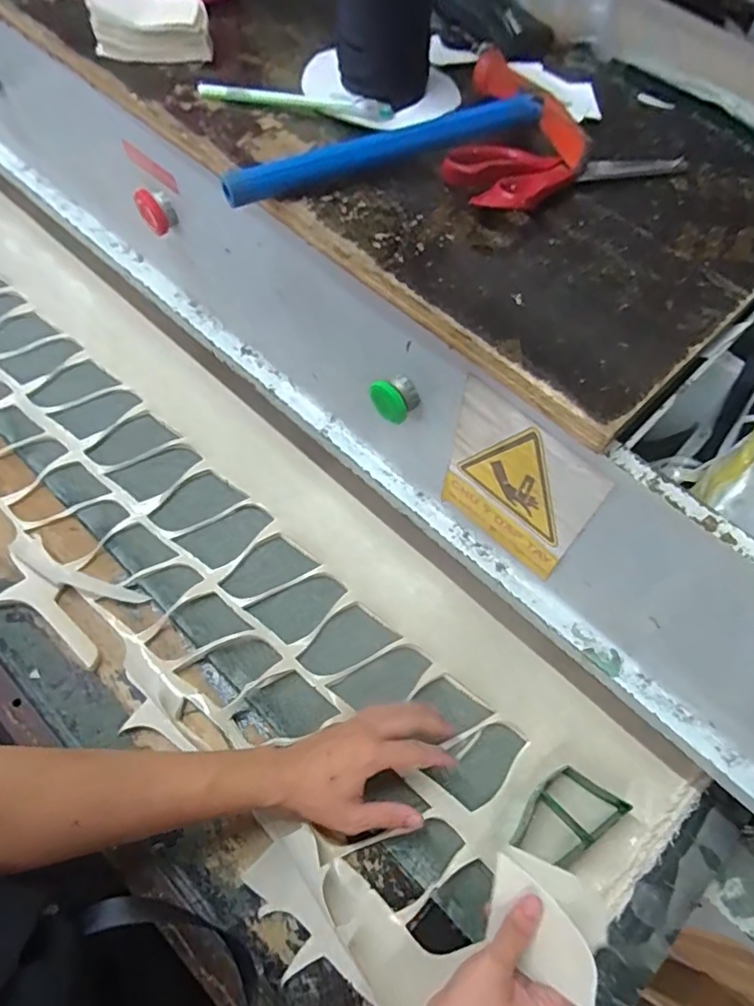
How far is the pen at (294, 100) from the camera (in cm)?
45.9
